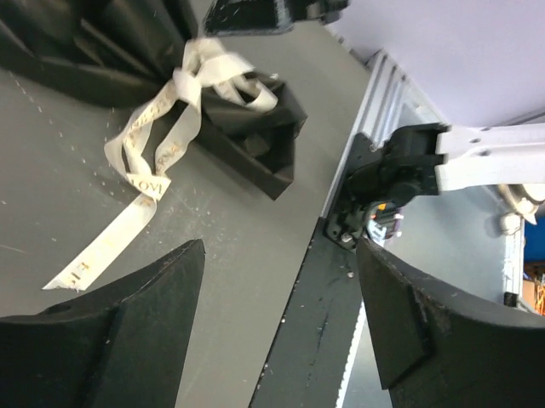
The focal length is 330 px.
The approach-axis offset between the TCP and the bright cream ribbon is 24.9 cm.
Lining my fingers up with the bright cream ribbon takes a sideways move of 7.4 cm left.
